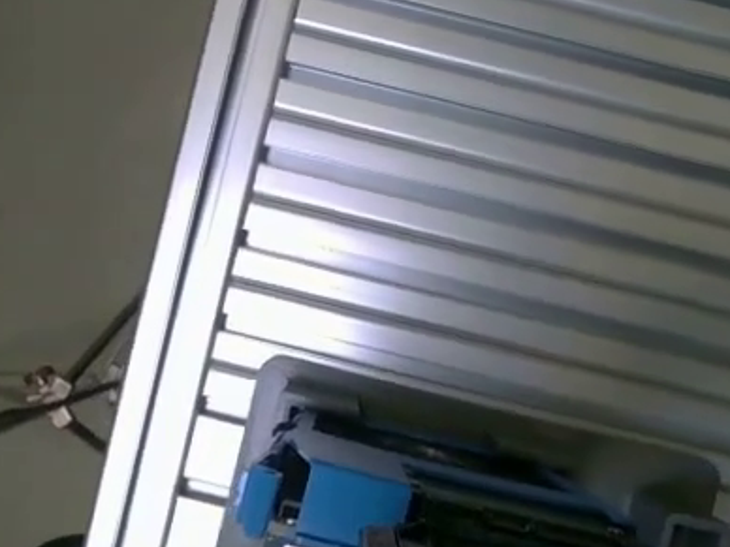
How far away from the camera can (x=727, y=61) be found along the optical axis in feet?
1.14

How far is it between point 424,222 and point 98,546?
0.21 meters

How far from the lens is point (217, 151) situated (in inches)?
13.65

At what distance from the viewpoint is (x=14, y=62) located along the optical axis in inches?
45.30

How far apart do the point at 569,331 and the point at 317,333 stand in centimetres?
11.6

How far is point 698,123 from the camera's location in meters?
0.35

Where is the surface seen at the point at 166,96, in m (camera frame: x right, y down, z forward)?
(-0.309, -0.273, 1.154)

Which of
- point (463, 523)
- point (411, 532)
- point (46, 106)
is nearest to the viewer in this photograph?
point (411, 532)

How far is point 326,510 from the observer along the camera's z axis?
17.9 cm

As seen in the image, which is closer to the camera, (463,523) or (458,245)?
(463,523)

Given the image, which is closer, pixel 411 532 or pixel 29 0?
pixel 411 532

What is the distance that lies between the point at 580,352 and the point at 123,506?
22.5 centimetres

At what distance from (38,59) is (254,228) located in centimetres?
98.3

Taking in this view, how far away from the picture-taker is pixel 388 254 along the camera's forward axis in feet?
1.12

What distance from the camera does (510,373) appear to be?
341mm

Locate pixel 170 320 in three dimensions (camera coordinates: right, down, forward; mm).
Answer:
(-91, 22, 340)

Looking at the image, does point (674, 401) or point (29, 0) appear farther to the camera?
point (29, 0)

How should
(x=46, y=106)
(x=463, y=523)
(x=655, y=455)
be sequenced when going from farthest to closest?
(x=46, y=106), (x=655, y=455), (x=463, y=523)

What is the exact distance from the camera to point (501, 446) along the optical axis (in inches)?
13.15

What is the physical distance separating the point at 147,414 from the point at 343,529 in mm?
185

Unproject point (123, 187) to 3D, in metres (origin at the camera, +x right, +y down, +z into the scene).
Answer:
(-0.377, -0.133, 1.144)

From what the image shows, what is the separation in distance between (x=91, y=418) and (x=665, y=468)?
862mm

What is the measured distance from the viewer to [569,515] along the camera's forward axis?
20.0cm
